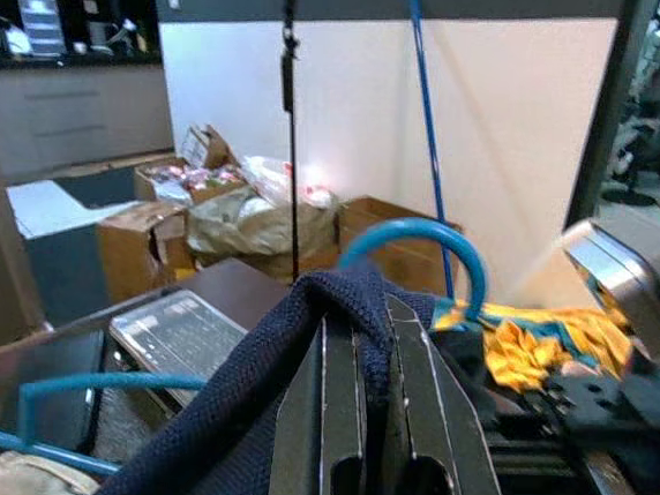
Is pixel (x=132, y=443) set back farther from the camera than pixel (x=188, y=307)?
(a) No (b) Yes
a
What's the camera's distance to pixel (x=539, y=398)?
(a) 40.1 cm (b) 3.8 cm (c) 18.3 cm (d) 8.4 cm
c
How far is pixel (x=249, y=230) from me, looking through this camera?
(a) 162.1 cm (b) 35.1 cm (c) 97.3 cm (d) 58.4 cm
a
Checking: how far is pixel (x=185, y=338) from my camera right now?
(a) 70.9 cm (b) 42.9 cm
b
